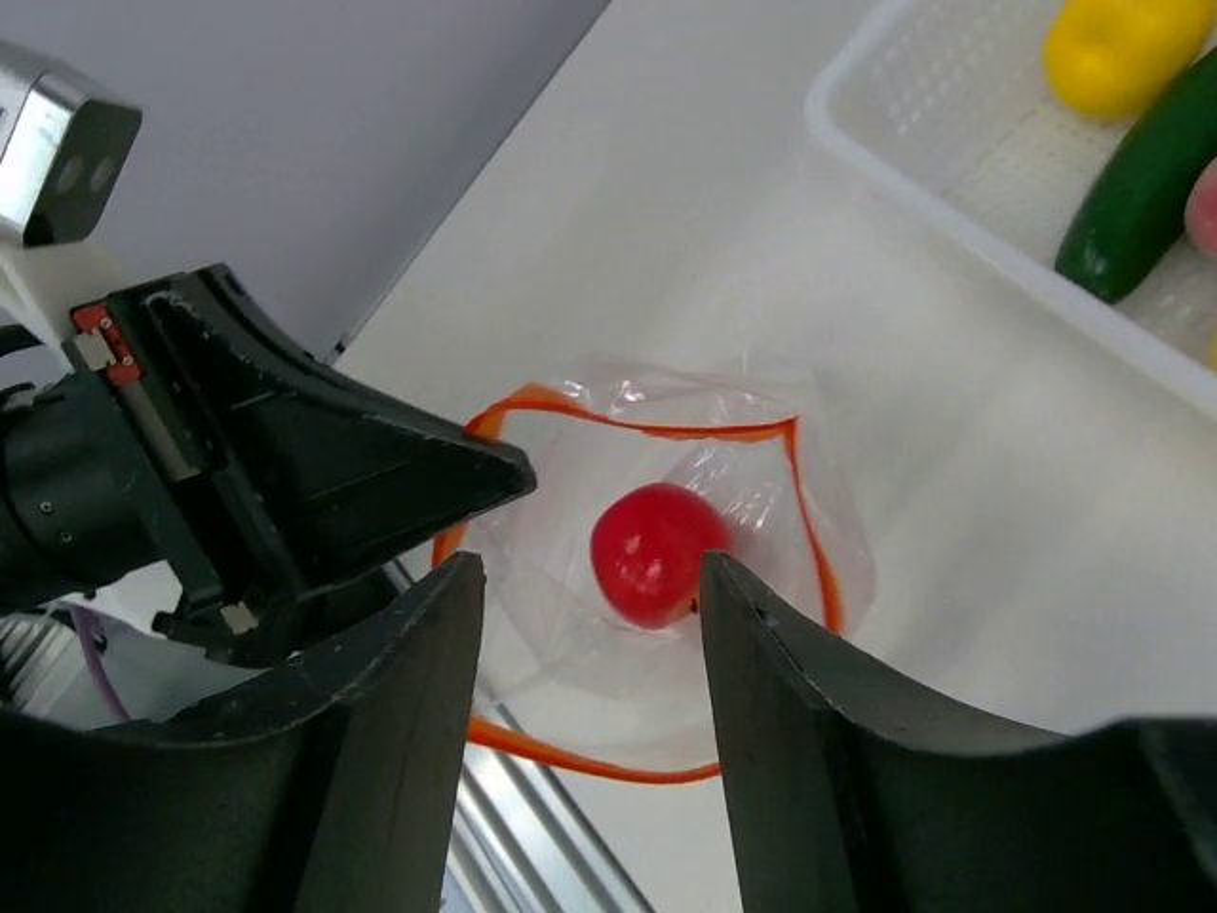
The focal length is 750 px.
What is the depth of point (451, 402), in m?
0.600
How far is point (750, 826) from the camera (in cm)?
10.0
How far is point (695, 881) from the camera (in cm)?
39.6
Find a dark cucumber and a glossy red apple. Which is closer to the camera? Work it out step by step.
Dark cucumber: at (1126, 227), depth ≈ 34.4 cm
Glossy red apple: at (653, 537), depth ≈ 39.9 cm
Depths: 34.4 < 39.9
Closer: dark cucumber
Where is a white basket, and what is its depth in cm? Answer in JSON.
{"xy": [936, 103], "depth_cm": 41.6}
